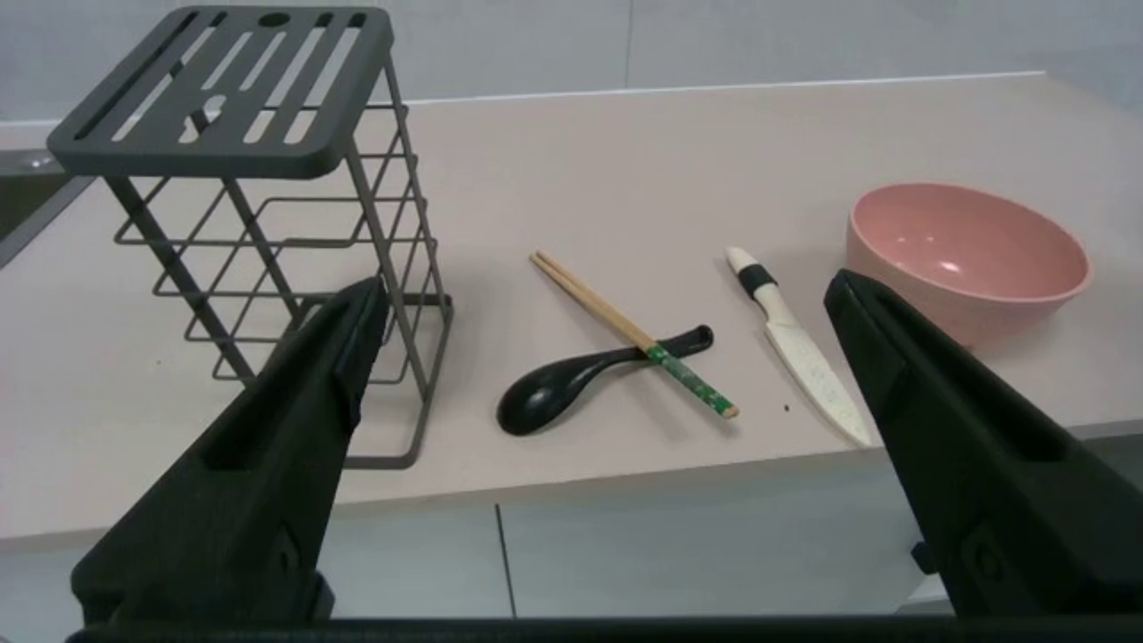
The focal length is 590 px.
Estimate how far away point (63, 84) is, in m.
0.701
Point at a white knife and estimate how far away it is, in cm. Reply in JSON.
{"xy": [797, 343], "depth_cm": 40.5}
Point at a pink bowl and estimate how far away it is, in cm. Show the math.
Location: (965, 250)
Opposite edges: (871, 191), (1051, 311)
Span in pixels = sqrt((1051 - 871)^2 + (311 - 191)^2) = 216 px
True span: about 15.0 cm
Depth = focal length * true span / span in pixels = 590 * 15.0 / 216 = 41.0 cm
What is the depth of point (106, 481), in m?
0.337
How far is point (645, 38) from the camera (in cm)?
74.0
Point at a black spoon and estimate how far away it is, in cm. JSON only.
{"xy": [584, 381], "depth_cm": 36.4}
